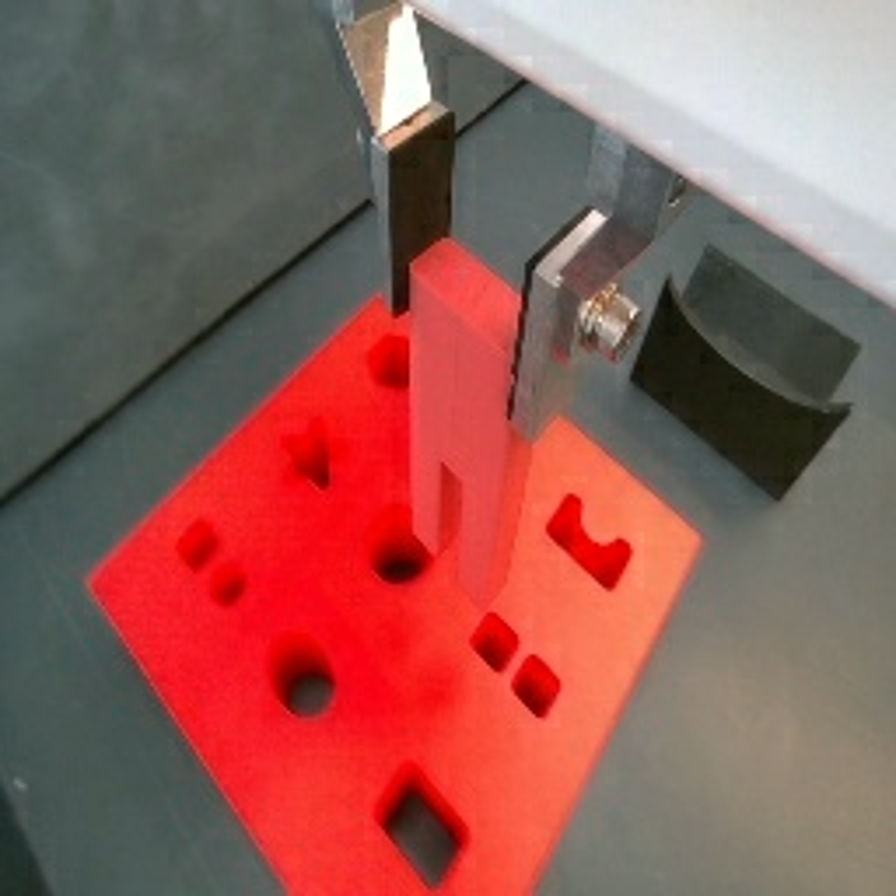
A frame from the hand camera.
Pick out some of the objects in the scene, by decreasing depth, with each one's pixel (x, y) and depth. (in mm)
black curved block: [743, 365], 343 mm
red board with holes: [372, 729], 247 mm

